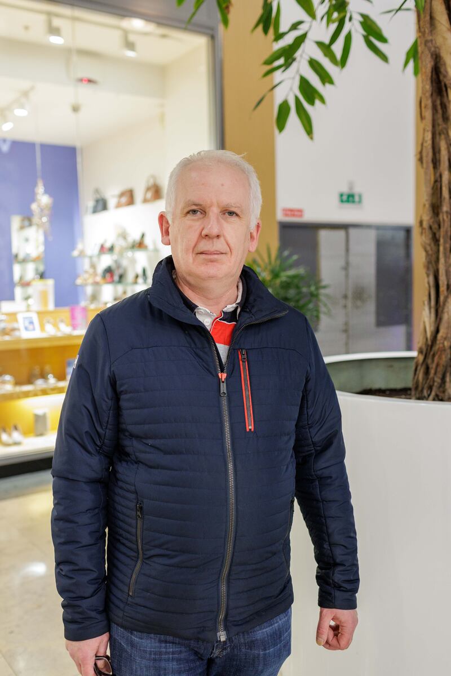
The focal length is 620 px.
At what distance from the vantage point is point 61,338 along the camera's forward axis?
17.5 ft

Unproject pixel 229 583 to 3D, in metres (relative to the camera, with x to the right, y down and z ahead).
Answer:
(0.01, 0.50, 1.25)

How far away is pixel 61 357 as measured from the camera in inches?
213

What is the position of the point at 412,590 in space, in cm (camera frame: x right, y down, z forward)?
(49, 65, 161)

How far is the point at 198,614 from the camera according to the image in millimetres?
1234

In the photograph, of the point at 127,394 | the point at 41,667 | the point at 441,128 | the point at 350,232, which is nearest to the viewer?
the point at 127,394

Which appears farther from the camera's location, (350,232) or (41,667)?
(350,232)

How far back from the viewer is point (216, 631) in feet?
4.06

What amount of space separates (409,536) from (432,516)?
8 centimetres

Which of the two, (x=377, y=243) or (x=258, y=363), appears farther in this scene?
(x=377, y=243)

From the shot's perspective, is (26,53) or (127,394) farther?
(26,53)

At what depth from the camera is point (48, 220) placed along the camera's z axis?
5.26 metres

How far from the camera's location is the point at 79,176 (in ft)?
17.7

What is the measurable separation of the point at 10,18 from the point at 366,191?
447 centimetres

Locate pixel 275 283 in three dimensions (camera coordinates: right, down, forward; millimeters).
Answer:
(433, -472, 5344)

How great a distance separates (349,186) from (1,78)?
415 centimetres

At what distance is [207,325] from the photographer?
136 cm

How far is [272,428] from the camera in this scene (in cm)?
131

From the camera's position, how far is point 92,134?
5434 millimetres

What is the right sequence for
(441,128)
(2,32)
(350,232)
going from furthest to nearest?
(350,232), (2,32), (441,128)

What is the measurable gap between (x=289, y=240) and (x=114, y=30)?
2802mm

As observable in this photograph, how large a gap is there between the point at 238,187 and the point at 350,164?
6573 mm

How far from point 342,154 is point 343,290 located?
1.64m
